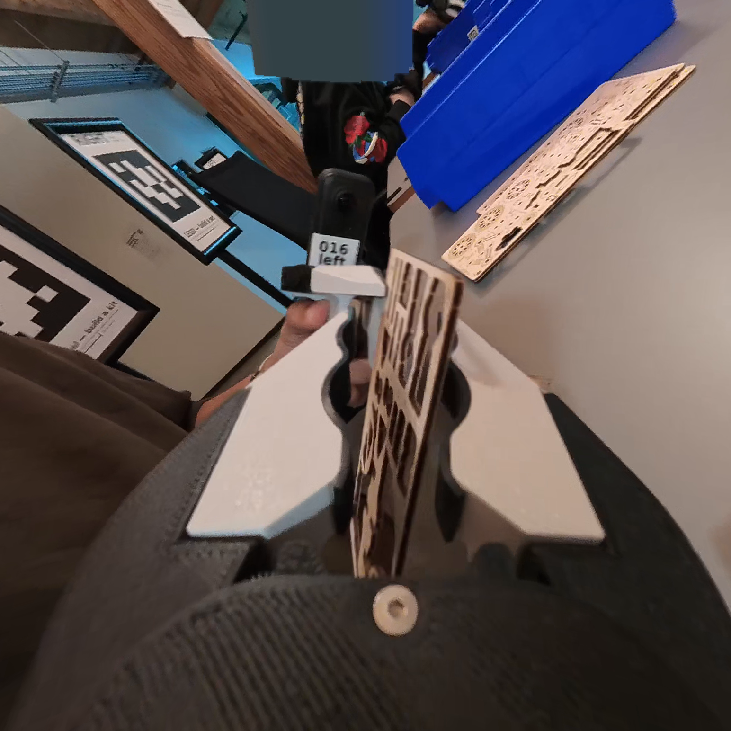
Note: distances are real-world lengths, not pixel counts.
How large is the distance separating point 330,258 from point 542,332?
18.1 centimetres

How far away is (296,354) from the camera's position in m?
0.108

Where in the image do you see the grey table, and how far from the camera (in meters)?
(681, 334), 0.161 meters

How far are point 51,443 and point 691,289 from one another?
0.375 m

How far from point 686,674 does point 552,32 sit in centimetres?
46.9

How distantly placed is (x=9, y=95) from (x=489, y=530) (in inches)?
192.36

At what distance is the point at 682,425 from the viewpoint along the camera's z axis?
14.3cm

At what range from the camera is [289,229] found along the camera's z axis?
114.8cm

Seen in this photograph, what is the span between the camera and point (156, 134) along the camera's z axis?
13.833 feet

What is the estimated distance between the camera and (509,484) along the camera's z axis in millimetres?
70

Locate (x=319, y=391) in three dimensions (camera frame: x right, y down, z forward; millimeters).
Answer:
(-10, 6, 94)

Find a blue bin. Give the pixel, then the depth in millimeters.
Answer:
[549, 64], 344 millimeters

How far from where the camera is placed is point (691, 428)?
5.49 inches

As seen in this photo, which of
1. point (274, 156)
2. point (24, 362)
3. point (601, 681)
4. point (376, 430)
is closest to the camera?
point (601, 681)

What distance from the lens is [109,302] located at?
0.685 m

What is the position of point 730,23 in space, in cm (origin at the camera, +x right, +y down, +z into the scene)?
(28.1, -26.3, 25.4)

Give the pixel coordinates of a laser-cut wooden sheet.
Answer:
(406, 384)

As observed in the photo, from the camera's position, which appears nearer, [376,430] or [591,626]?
[591,626]

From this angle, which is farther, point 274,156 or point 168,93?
point 168,93

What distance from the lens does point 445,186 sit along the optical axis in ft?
1.413
